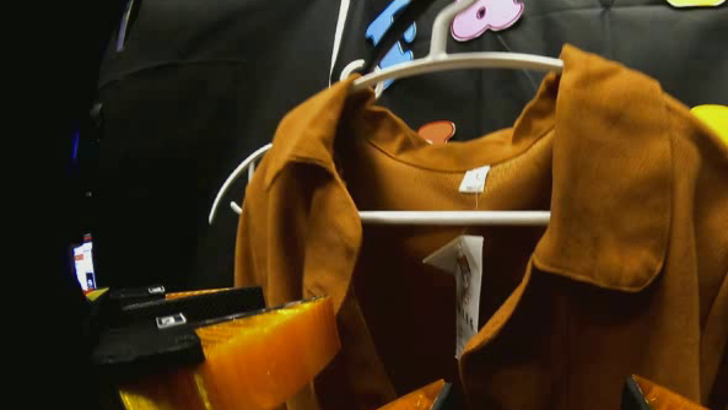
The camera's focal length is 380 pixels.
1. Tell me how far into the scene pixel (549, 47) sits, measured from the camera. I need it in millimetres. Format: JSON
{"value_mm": 635}
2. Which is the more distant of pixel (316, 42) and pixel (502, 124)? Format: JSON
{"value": "pixel (316, 42)"}
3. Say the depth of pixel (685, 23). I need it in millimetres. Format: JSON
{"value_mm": 413}
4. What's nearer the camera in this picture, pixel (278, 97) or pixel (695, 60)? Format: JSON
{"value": "pixel (695, 60)"}
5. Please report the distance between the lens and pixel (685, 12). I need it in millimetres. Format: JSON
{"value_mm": 407}
